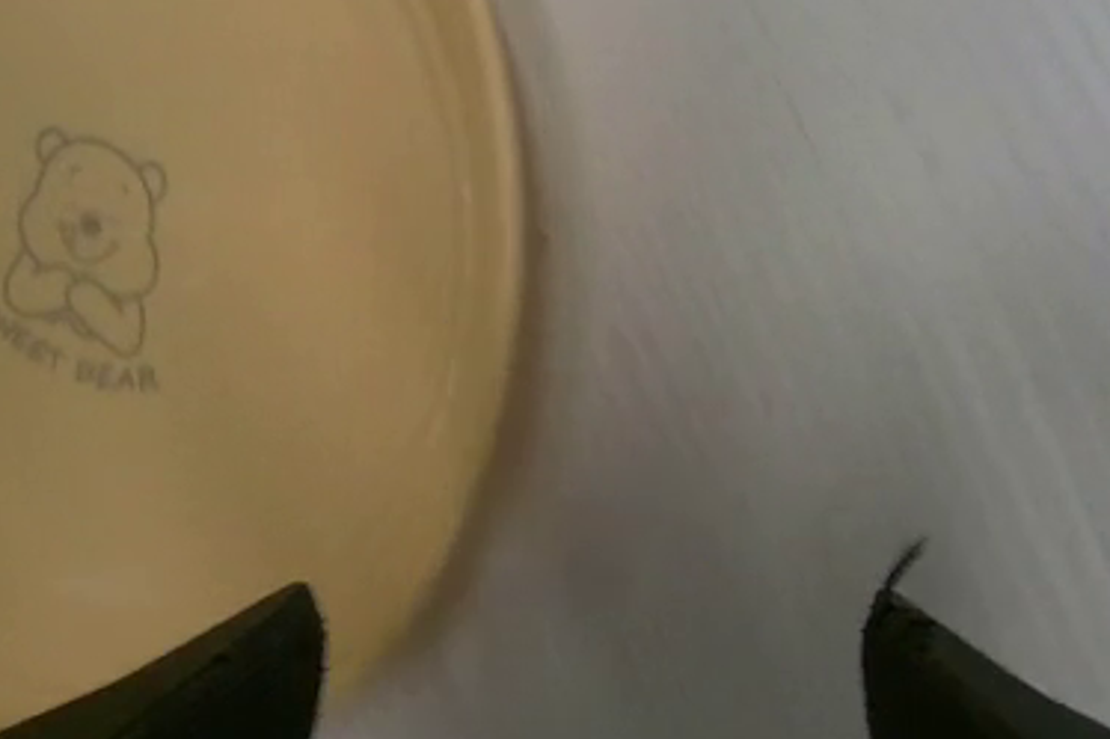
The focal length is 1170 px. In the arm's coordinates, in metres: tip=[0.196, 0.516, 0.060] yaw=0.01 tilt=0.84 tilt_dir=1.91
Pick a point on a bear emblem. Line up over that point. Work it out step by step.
Bear emblem: pixel (75, 259)
Where the gripper would land: (673, 567)
Offset right in the picture ≈ -0.113 m
Offset up in the picture ≈ 0.049 m
Picture right, in the arm's axes = (cos(yaw), sin(yaw)) = (cos(0.01), sin(0.01)) = (1.000, 0.010)
Picture up, in the arm's axes = (-sin(yaw), cos(yaw)) = (-0.010, 1.000)
Move = offset right × picture right + offset up × picture up = -0.113 × (1.000, 0.010) + 0.049 × (-0.010, 1.000) = (-0.113, 0.048) m
New position = tip + move = (0.196, 0.516) + (-0.113, 0.048) = (0.083, 0.564) m
Length of the move = √((-0.113)² + 0.048²) = 0.123 m
Lined up before moving (within 0.02 m)? 0.123 ≥ 0.02, so no
